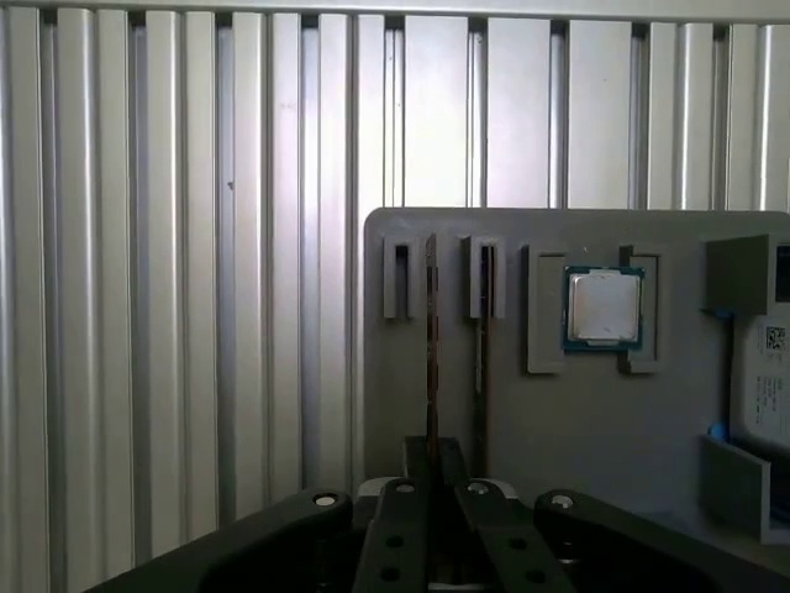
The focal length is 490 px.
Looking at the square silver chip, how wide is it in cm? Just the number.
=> 3.3
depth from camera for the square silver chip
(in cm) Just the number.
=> 21.5
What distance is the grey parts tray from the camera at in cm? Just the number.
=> 22.9
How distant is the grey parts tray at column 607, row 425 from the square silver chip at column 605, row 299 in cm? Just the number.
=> 6.2
